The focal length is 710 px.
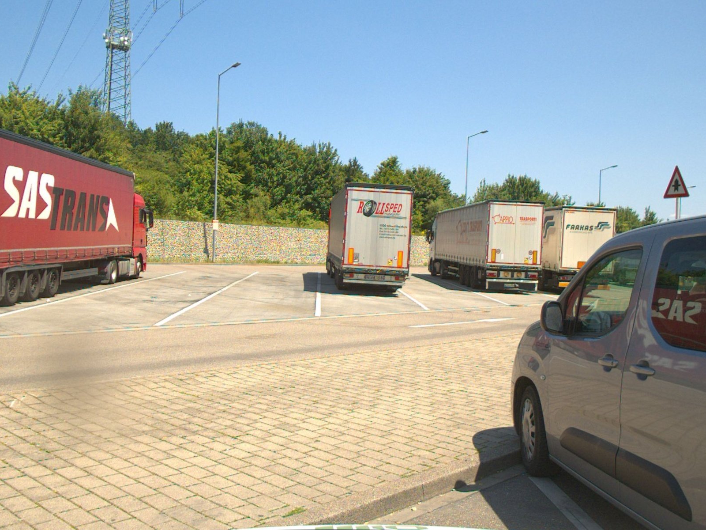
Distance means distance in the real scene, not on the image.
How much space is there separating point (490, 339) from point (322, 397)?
5.96 m

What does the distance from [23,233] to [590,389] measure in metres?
16.6

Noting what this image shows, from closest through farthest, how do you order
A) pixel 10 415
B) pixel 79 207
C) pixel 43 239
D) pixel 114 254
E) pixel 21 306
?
pixel 10 415 < pixel 21 306 < pixel 43 239 < pixel 79 207 < pixel 114 254

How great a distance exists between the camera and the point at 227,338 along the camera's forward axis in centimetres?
1300

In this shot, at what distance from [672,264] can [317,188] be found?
5664 centimetres

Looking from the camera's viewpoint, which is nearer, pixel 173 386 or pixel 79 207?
pixel 173 386

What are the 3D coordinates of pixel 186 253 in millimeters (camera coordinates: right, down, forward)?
(-10966, -739, 46752)

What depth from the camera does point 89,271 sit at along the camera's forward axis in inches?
907

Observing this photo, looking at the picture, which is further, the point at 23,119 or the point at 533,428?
the point at 23,119

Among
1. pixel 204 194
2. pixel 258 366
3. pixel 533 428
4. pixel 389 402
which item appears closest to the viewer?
pixel 533 428

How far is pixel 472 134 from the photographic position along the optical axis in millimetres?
69105

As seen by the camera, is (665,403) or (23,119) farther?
(23,119)

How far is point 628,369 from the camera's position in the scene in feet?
12.7

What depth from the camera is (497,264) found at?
32.3 meters

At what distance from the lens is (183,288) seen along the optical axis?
2561 cm

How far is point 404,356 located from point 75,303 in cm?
1174

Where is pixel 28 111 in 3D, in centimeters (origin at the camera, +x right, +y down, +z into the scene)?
(-2013, -906, 4367)

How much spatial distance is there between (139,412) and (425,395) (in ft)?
9.69

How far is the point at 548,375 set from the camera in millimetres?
4990

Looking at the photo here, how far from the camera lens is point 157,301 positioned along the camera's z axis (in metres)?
20.4

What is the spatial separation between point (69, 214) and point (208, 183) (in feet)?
99.5

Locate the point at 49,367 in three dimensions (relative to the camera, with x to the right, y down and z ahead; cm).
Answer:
(-395, 127, 917)

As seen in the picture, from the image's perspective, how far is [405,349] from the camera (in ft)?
35.8
